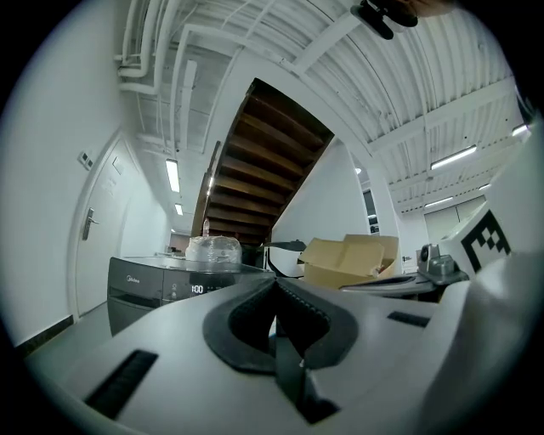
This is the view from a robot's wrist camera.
In camera coordinates, the surface at [324, 138] has a depth of one hundred fifty-eight centimetres.
Taking depth into account, the surface at [324, 138] and the surface at [196, 161] are two hundred sixteen centimetres apart.
The segment joining the surface at [287, 223] and the surface at [241, 182] has a length of one hundred centimetres.
The surface at [333, 104] and the surface at [189, 172] are two hundred seventy-two centimetres apart.
The surface at [284, 224] appears at a camera distance of two hundred twenty centimetres.
The distance between the lens and the surface at [333, 104] is one hundred six centimetres.
From where the picture was taken, the surface at [196, 161] is about two hundred four centimetres away.
The estimated depth of the surface at [189, 172] from the camera is two hundred thirty-one centimetres.
